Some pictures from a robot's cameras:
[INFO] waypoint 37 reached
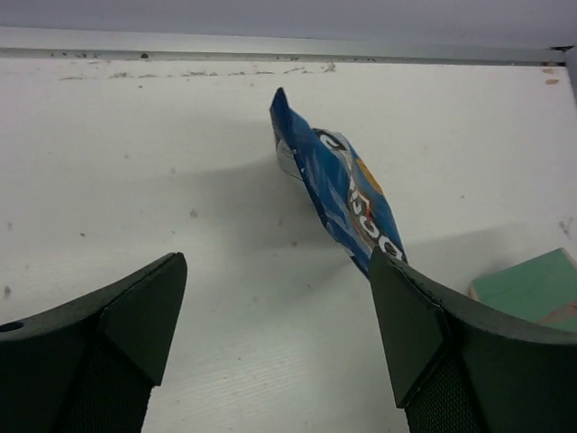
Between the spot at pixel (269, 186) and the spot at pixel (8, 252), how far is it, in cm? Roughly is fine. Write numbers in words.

twenty-four centimetres

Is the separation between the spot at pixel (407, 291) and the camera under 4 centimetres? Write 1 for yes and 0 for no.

0

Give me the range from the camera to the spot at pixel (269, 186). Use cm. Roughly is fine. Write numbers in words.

thirty-eight centimetres

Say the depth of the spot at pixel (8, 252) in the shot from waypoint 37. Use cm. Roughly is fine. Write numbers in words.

twenty-nine centimetres

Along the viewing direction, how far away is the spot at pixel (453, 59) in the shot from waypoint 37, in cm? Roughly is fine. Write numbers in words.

fifty centimetres

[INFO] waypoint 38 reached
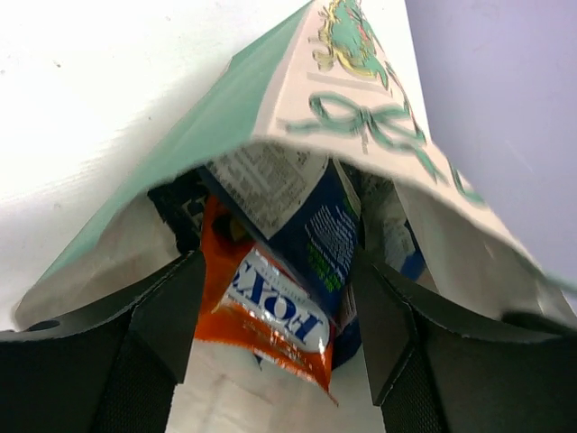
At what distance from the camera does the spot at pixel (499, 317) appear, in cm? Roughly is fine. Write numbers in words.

eleven centimetres

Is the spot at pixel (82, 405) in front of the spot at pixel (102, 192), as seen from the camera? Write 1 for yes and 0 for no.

1

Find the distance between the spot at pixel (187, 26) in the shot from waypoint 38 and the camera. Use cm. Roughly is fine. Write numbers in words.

twenty-eight centimetres

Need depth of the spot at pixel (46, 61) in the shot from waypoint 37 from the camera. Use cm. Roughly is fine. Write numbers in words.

thirty-two centimetres

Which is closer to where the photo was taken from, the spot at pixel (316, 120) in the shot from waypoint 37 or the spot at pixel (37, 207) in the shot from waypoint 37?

the spot at pixel (37, 207) in the shot from waypoint 37

